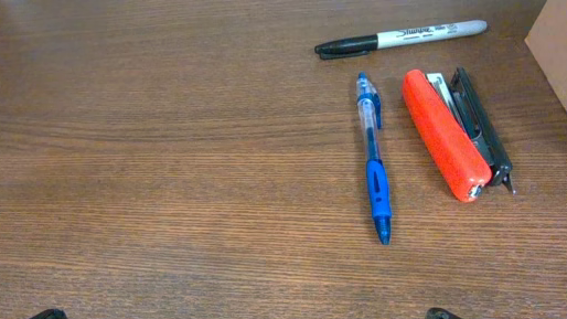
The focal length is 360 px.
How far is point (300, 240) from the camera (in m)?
0.220
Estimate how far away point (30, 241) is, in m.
0.250
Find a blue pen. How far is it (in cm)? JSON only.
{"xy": [370, 99], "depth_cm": 26.0}
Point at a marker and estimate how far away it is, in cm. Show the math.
Pixel: (354, 45)
Edges: (317, 53), (486, 24)
Size in pixels = √((486 - 317)² + (53 - 24)²) = 171 px
Real size ≈ 13.5 cm
Depth = focal length × real size / size in pixels = 360 × 13.5 / 171 = 28.4 cm
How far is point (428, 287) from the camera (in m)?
0.193
